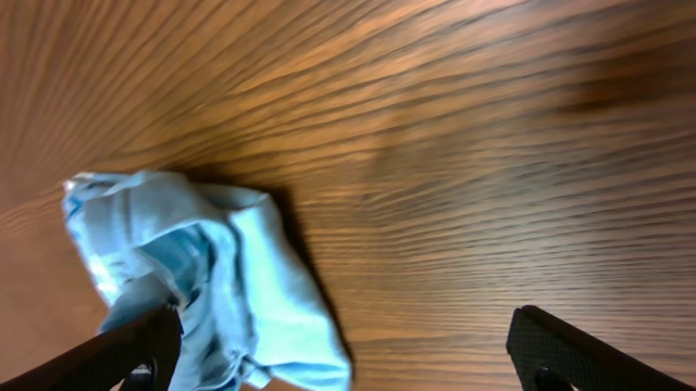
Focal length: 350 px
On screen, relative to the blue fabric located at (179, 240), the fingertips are lower.
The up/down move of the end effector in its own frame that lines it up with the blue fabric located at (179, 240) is 32 mm down.
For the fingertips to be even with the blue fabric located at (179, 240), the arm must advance 92 mm.
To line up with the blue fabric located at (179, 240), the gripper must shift left.
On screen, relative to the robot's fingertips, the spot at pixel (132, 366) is lower.
